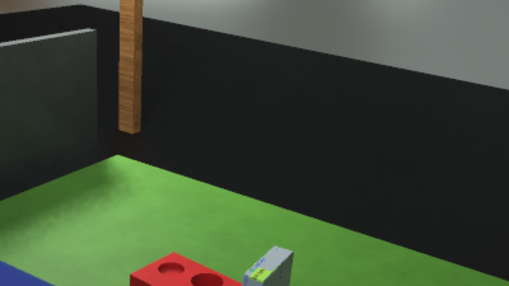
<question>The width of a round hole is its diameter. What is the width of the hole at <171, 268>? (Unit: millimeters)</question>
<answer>about 35 millimeters</answer>
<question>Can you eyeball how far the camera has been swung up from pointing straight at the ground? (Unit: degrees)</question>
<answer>about 71 degrees</answer>
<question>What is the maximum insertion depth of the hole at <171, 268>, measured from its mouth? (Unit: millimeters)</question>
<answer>about 8 millimeters</answer>
